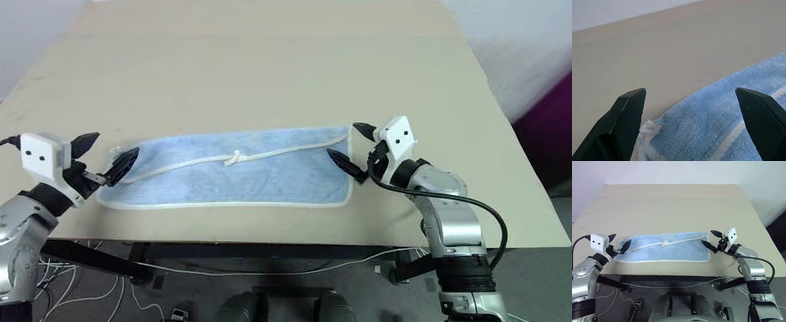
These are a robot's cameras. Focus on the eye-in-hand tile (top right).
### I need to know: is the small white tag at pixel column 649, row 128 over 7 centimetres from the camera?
Yes

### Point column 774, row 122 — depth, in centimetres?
About 6.2 centimetres

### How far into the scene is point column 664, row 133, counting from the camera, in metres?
About 0.142 metres

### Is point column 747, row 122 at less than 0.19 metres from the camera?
Yes

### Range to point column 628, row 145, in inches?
About 2.8 inches

